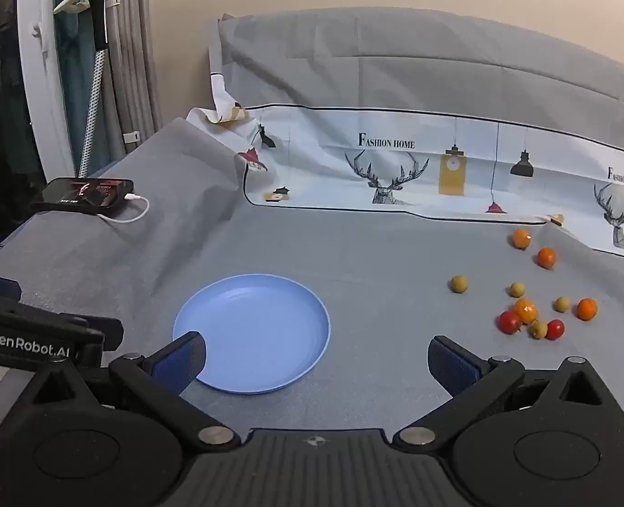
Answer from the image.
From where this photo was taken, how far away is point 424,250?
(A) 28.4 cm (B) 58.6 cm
B
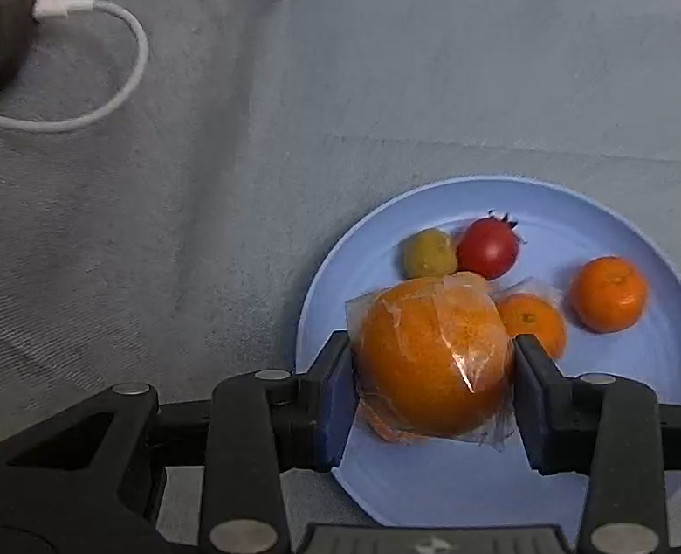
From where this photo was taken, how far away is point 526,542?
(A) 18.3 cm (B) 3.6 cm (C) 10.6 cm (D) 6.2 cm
D
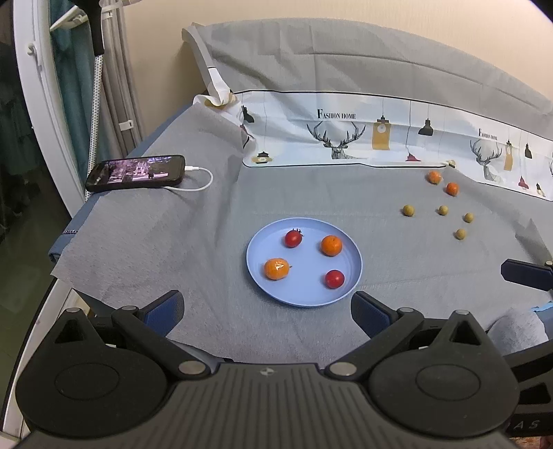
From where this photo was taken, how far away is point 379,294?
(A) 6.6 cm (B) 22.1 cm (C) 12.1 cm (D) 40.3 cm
D
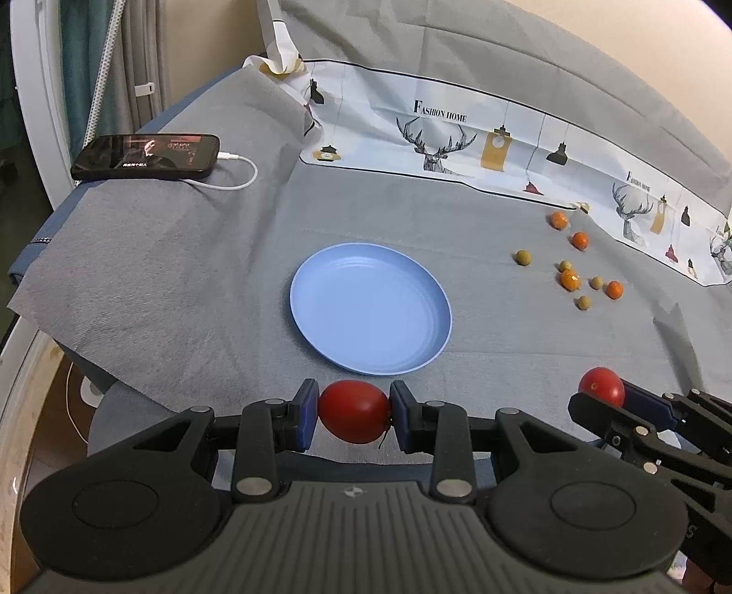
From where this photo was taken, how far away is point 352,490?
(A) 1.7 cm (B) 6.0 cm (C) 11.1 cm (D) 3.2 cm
B
